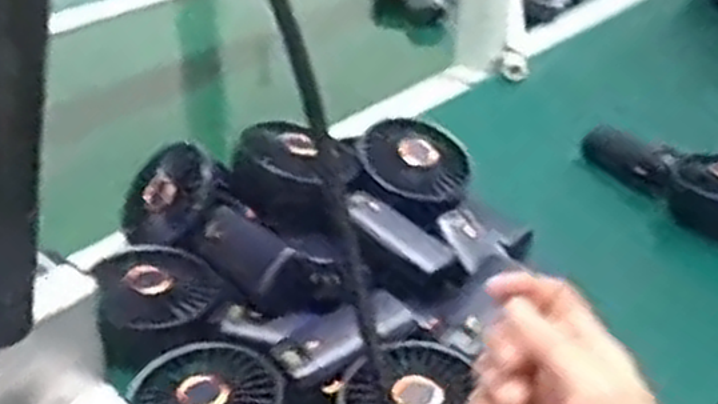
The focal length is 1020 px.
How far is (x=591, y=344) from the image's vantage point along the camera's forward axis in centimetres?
46.8

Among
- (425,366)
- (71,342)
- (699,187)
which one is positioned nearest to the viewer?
(71,342)

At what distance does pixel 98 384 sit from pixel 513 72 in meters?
0.64

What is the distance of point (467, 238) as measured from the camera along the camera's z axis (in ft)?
2.33

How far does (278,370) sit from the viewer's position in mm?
600

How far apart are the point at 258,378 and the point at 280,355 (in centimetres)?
2.1

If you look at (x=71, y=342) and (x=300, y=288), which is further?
(x=300, y=288)

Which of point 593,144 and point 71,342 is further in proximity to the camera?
point 593,144

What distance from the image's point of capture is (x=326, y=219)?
2.349 feet

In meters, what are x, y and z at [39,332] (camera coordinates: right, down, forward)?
(-0.155, 0.063, 0.493)

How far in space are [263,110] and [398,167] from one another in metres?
0.66

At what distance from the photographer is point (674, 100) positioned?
1.30 metres

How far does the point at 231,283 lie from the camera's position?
678 mm

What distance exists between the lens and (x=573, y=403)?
1.436 ft

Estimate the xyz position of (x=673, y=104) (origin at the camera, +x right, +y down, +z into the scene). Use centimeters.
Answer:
(40.0, -12.4, 131.0)

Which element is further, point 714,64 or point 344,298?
point 714,64

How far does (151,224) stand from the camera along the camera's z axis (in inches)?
29.47

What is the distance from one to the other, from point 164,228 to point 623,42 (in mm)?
723

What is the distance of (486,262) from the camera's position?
0.71m

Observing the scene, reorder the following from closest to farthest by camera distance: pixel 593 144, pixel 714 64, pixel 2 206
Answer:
pixel 2 206, pixel 593 144, pixel 714 64

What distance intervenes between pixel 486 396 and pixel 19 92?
9.53 inches

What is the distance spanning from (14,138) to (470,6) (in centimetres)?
78.8

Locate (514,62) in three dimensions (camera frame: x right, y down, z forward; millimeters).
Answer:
(159, -144, 1053)
